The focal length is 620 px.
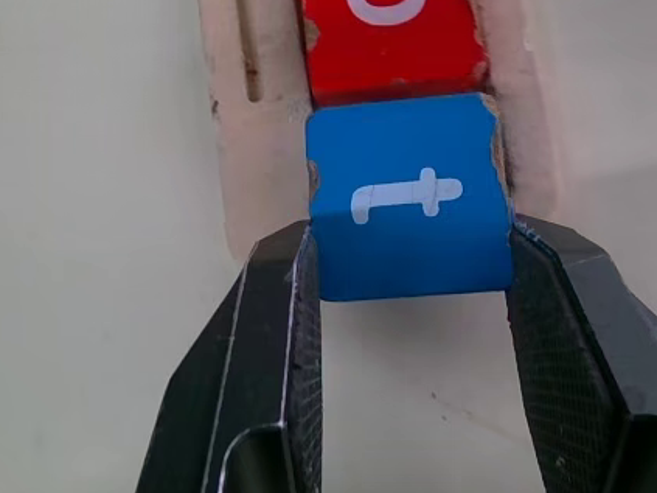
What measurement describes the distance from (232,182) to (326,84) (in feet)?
0.080

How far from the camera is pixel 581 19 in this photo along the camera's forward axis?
105 mm

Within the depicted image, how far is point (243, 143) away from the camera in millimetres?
111

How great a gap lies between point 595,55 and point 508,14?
17 millimetres

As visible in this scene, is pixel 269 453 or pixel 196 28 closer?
pixel 269 453

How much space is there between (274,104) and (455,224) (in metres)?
0.042

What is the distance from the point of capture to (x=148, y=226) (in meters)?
0.114

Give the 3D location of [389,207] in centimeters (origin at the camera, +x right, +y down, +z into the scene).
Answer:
(0.9, -0.6, 9.2)

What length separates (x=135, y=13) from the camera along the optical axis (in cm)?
11.8

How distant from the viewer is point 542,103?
0.105 m

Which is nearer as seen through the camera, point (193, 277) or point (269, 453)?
point (269, 453)

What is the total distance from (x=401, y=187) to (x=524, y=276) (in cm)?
2.2

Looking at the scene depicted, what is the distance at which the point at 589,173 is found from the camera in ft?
0.340

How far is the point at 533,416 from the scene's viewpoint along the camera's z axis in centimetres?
8.3

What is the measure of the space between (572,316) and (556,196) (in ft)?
0.136

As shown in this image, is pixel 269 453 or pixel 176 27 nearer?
pixel 269 453

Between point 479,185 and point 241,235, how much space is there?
0.043 meters

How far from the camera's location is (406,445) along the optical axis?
9.6cm

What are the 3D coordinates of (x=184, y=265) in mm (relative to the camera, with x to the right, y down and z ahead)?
(-26, 3, 112)

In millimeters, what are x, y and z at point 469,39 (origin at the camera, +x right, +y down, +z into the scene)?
(25, -37, 105)

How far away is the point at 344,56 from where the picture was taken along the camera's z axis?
106mm
